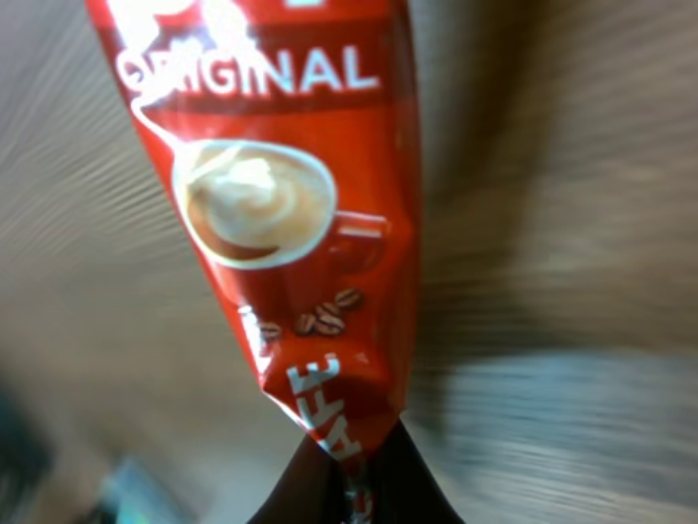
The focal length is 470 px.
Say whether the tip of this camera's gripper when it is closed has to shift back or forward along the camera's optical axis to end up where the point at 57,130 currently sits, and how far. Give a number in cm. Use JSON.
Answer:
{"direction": "forward", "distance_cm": 3.8}

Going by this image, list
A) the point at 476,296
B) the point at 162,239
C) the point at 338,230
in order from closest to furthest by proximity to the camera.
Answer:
the point at 338,230 < the point at 476,296 < the point at 162,239

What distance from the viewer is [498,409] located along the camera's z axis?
0.321 ft

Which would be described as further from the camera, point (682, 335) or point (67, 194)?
point (67, 194)

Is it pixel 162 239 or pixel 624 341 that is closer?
pixel 624 341

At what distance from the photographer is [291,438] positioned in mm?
163

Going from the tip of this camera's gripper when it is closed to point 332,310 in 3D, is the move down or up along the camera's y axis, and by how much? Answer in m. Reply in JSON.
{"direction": "up", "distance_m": 0.029}

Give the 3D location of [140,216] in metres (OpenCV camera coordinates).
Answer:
(-0.059, -0.013, 0.135)

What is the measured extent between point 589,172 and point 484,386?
0.166 feet

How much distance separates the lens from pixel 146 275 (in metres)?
0.153

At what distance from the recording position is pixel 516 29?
58 mm

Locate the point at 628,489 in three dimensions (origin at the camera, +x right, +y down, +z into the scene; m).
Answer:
(0.055, 0.044, 0.090)

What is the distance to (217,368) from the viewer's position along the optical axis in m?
0.164

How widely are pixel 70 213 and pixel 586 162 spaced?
0.158 m

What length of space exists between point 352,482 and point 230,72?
0.193 ft

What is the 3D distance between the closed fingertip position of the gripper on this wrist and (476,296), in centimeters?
3.7

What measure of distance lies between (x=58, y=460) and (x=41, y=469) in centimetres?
3.2

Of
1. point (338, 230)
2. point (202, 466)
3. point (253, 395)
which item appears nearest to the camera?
point (338, 230)

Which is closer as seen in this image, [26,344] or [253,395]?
[253,395]

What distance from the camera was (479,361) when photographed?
0.093 meters

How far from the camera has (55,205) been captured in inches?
6.41

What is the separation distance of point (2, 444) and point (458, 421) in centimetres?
55.5

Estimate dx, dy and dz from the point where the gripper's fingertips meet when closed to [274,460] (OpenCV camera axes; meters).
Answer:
(-0.031, 0.042, 0.087)

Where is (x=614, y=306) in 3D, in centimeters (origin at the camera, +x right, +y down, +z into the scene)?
(4.1, 0.7, 7.1)

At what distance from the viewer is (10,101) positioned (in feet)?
0.455

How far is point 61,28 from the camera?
0.107 metres

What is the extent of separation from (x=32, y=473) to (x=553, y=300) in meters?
0.610
